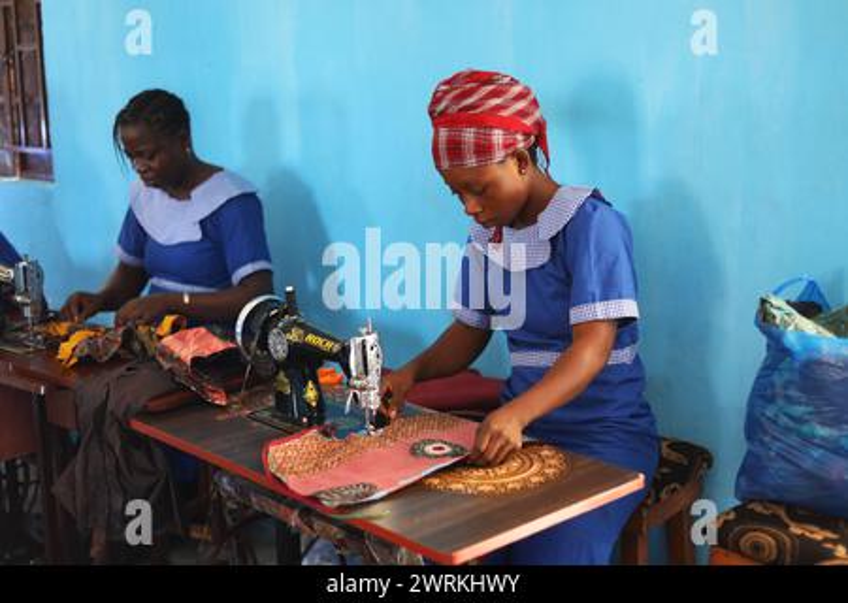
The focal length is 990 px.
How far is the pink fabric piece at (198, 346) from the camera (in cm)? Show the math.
Edge pixels: (160, 342), (236, 347)
True size: about 17.1 cm
Size in pixels = sqrt((236 - 160)^2 + (347 - 342)^2) = 76 px
Depth = focal length * true size / size in pixels = 990 * 17.1 / 76 = 222.8 cm
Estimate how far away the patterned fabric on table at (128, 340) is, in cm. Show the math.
Edge pixels: (58, 344), (182, 327)
True size: about 31.3 cm
Size in pixels = sqrt((182 - 58)^2 + (344 - 327)^2) = 125 px
Depth = focal length * true size / size in pixels = 990 * 31.3 / 125 = 247.9 cm
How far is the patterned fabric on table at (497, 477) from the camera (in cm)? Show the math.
Edge pixels: (428, 488), (557, 448)
True size: about 22.7 cm
Size in pixels = sqrt((557 - 428)^2 + (488 - 448)^2) = 135 px
Depth = focal length * true size / size in pixels = 990 * 22.7 / 135 = 166.5 cm
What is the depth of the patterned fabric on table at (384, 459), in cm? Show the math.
Edge pixels: (263, 462), (477, 427)
True size: about 38.5 cm
Size in pixels = sqrt((477 - 263)^2 + (462 - 427)^2) = 217 px
Depth = focal length * true size / size in pixels = 990 * 38.5 / 217 = 175.6 cm
